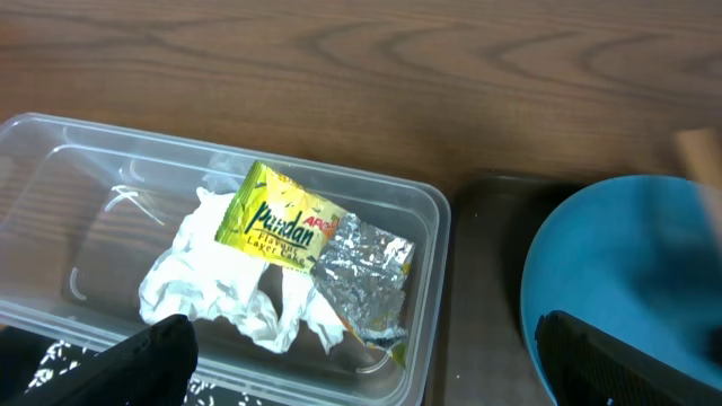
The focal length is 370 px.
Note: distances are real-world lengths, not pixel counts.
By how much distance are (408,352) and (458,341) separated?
82 millimetres

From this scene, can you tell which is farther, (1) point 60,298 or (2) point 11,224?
(2) point 11,224

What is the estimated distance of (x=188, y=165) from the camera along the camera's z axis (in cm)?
27.6

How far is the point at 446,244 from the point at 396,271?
47mm

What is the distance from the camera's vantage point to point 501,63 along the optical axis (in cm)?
37.8

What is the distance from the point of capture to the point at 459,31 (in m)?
0.399

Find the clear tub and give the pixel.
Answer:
(434, 214)

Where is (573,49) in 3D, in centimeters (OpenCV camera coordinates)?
(21.9, -16.2, 38.0)

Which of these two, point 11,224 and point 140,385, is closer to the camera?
point 140,385

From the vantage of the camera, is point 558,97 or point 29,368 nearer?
point 29,368

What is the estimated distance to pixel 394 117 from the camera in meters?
0.359

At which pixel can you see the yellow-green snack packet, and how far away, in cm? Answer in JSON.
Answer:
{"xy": [283, 220], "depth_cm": 24.2}

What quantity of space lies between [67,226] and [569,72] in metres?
0.508

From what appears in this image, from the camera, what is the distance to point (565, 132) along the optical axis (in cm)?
34.1

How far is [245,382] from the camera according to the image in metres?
0.273

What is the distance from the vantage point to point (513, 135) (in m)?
0.343

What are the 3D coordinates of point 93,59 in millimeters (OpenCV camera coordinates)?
(-312, -166, 417)

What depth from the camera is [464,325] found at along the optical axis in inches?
10.93

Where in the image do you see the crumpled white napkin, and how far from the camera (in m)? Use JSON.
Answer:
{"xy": [227, 283], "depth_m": 0.254}

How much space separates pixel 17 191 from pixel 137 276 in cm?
10.6
